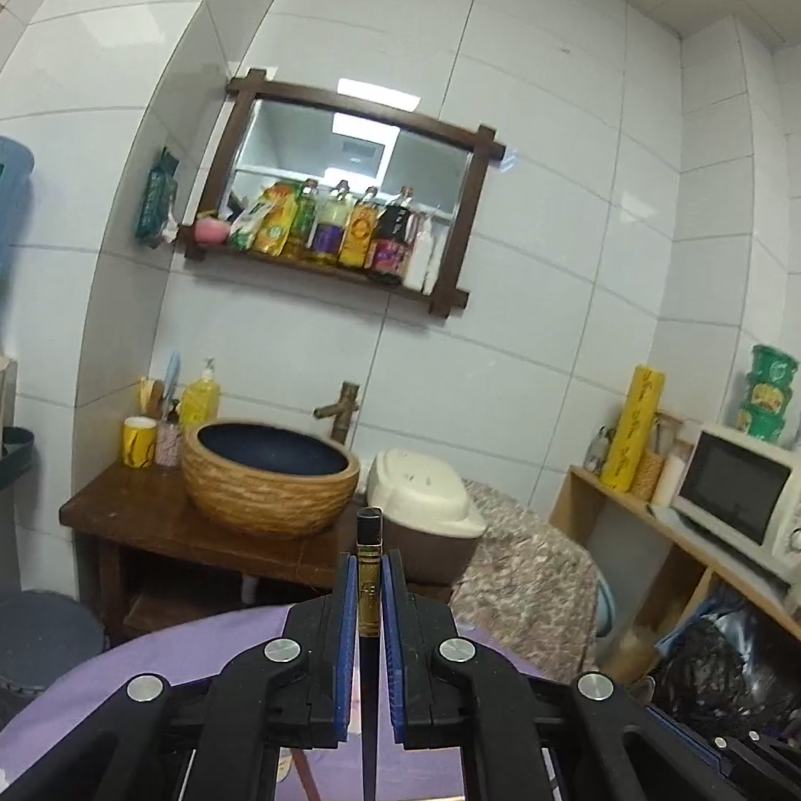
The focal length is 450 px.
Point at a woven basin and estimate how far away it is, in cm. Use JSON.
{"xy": [253, 477], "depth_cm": 76.4}
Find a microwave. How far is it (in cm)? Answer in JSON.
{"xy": [740, 493], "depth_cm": 75.0}
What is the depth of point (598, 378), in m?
1.25
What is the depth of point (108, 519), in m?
0.73
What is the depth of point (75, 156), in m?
0.57
